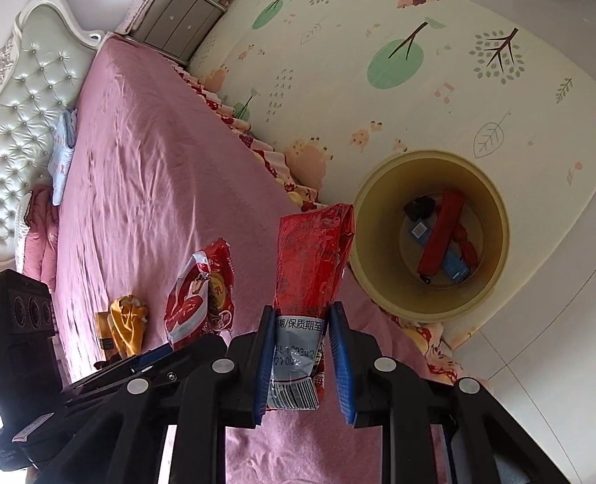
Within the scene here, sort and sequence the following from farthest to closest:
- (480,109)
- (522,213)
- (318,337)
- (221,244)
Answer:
(480,109) → (522,213) → (221,244) → (318,337)

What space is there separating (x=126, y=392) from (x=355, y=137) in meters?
0.814

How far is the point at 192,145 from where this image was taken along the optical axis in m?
0.477

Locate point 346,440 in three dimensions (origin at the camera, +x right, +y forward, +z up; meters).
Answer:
(0.047, 0.223, -0.195)

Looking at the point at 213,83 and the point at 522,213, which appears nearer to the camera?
the point at 522,213

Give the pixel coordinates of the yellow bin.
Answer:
(431,305)

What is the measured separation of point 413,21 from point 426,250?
73.6cm

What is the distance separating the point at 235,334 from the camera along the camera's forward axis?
0.941ft

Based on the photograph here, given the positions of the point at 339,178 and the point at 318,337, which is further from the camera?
the point at 339,178

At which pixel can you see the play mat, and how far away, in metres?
(463,72), 0.574 metres

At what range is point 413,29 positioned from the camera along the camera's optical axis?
2.118 feet

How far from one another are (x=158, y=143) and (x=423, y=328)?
0.593 m

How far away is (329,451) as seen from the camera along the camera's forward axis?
0.215 m

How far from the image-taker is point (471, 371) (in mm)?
567

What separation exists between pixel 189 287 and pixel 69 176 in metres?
1.496

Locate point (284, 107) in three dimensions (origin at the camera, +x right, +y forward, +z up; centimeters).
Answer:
(-4.9, 91.4, 47.5)

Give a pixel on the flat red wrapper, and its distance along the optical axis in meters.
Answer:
(310, 255), 0.127 meters

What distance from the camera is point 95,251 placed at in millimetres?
616

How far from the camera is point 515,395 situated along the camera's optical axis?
489mm

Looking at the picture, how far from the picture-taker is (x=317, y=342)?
108 millimetres
